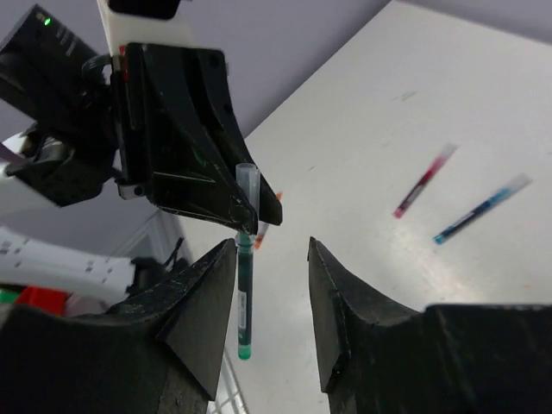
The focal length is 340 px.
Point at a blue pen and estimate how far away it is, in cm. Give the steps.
Position in the image: (522, 180)
Edge pixels: (435, 240), (527, 176)
Apparent size = √((527 − 435)² + (240 − 176)²) = 112 px
True size ≈ 14.3 cm
Depth = focal length × true size ÷ apparent size = 340 × 14.3 ÷ 112 = 43.4 cm
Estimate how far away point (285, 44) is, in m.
0.739
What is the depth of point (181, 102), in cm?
19.7
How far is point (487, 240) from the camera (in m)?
0.431
